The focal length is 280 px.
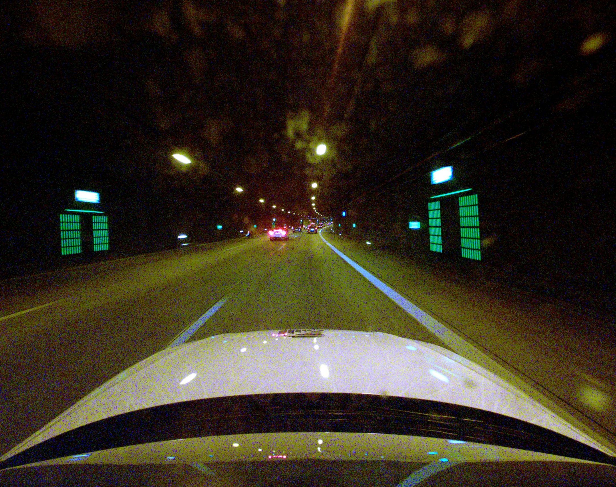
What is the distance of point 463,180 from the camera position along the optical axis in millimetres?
9726

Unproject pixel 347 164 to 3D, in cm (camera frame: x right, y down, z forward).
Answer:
(240, -482, 1685)

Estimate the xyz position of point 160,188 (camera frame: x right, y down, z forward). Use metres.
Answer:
(-10.91, -3.99, 19.78)

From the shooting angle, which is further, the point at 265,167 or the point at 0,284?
the point at 265,167

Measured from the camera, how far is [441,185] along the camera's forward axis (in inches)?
442

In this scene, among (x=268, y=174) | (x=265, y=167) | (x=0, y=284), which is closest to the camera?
(x=0, y=284)

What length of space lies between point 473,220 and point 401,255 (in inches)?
176

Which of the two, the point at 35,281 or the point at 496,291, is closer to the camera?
the point at 496,291

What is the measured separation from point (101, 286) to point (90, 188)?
909 centimetres

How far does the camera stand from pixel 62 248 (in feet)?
38.1

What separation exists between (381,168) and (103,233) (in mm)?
16845

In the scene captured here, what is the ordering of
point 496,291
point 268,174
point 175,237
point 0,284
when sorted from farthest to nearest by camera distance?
point 175,237 > point 268,174 > point 0,284 > point 496,291

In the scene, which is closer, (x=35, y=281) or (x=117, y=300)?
(x=117, y=300)

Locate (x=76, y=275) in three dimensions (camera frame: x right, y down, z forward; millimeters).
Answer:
(-7343, 1011, 8595)

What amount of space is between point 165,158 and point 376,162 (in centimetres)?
1186

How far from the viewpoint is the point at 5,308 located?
515 centimetres

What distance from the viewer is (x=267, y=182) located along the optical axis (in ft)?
73.0

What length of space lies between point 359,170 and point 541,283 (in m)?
14.0

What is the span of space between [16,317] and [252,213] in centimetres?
4670

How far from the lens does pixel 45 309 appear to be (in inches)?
201

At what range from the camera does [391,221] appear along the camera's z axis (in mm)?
18233

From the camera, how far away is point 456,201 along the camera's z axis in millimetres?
11800

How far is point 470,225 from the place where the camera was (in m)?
9.56
